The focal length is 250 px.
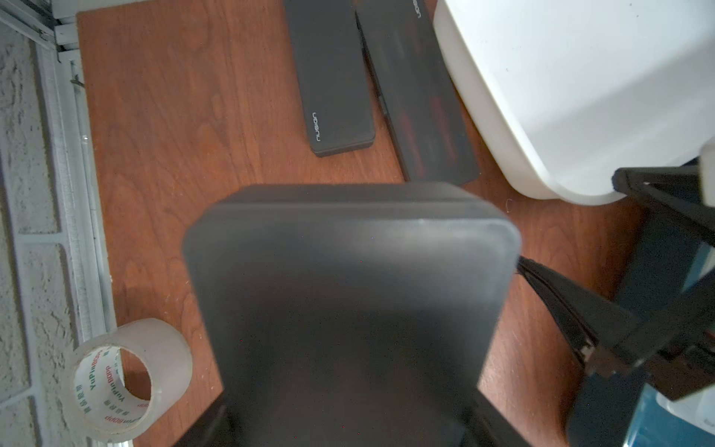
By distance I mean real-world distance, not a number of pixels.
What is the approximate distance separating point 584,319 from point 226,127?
34.8 centimetres

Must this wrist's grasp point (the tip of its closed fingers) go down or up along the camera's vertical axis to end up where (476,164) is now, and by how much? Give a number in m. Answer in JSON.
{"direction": "up", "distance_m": 0.113}

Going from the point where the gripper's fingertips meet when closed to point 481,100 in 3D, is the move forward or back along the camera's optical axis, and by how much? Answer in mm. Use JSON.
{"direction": "forward", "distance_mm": 129}

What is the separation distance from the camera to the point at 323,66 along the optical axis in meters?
0.255

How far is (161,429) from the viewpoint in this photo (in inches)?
11.21

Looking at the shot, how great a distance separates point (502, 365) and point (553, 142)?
0.234 meters

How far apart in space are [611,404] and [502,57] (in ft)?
1.094

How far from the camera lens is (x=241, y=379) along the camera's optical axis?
0.062m

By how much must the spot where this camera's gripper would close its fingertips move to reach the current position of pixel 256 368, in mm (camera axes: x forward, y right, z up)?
(-34, -23, 19)

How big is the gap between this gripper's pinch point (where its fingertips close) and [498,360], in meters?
0.259

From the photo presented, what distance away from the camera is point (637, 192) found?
166 mm

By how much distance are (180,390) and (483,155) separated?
0.409m

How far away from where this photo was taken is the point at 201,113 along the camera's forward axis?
0.927ft

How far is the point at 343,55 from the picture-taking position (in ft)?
0.836

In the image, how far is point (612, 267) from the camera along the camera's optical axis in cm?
27.4

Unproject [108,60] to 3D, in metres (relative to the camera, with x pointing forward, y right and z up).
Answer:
(0.284, -0.276, 0.180)

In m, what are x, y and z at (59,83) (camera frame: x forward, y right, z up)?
(0.292, -0.341, 0.160)

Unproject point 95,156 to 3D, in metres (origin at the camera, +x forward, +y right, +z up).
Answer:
(0.285, -0.293, 0.079)

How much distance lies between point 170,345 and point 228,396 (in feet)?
0.870

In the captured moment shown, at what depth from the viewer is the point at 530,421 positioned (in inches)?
10.98

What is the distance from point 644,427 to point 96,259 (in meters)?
0.570

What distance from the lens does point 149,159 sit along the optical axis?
28.4 cm
